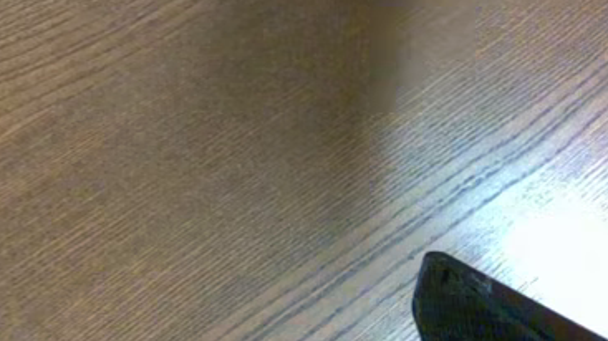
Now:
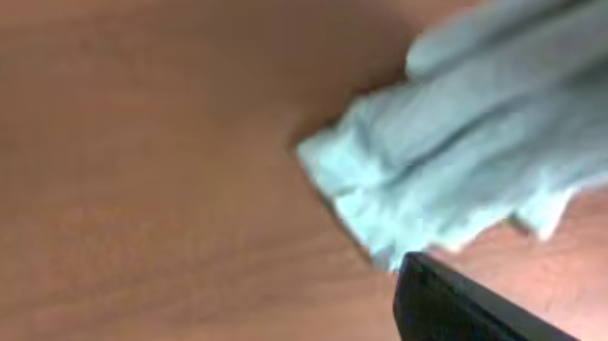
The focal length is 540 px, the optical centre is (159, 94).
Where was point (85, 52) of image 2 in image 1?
out of view
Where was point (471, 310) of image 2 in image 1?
on the gripper
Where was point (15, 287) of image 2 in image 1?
out of view
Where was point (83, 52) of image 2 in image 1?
out of view
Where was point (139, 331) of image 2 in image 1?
out of view
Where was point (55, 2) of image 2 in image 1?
out of view
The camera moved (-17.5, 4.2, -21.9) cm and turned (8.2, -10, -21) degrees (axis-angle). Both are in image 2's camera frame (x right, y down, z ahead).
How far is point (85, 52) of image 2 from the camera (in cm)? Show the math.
Match in image 1: out of view, so can't triangulate
Depth: about 47.8 cm
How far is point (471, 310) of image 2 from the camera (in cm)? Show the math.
Match in image 1: it moves with the camera, so can't triangulate
Depth: about 7.4 cm
